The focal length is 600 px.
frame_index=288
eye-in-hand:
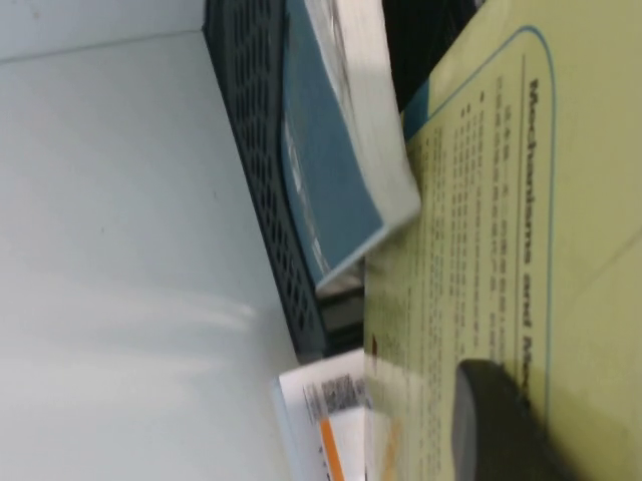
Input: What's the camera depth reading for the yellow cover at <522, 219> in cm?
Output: approximately 10.5 cm
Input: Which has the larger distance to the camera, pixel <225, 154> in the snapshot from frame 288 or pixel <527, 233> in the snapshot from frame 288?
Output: pixel <225, 154> in the snapshot from frame 288
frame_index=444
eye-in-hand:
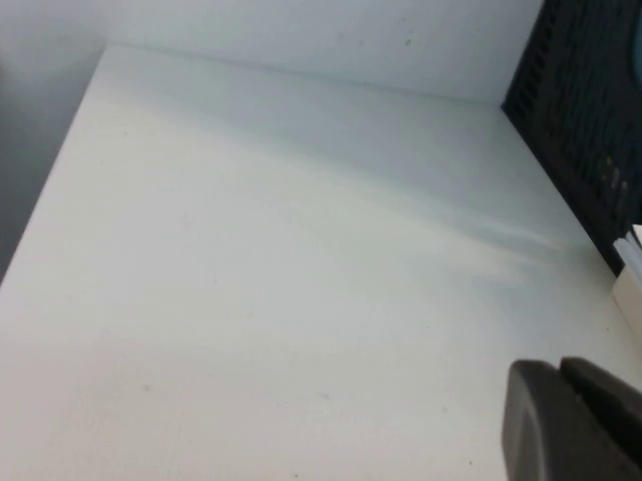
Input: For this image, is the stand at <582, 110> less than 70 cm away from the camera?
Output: yep
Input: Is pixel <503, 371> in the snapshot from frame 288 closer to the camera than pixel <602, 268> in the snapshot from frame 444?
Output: yep
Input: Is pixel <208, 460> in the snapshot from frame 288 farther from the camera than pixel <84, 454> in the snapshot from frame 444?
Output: yep
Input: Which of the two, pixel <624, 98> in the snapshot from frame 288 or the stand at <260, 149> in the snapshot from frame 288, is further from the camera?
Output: the stand at <260, 149> in the snapshot from frame 288
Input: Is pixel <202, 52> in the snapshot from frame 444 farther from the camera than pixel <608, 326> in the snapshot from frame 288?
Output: yep
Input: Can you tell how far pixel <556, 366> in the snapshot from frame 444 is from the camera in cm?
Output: approximately 33.3 cm
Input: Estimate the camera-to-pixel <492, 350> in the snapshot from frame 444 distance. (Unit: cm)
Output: approximately 34.3 cm
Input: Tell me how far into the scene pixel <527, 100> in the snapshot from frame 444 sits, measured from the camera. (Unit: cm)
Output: approximately 57.6 cm
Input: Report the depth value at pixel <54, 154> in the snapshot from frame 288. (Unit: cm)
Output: approximately 45.6 cm
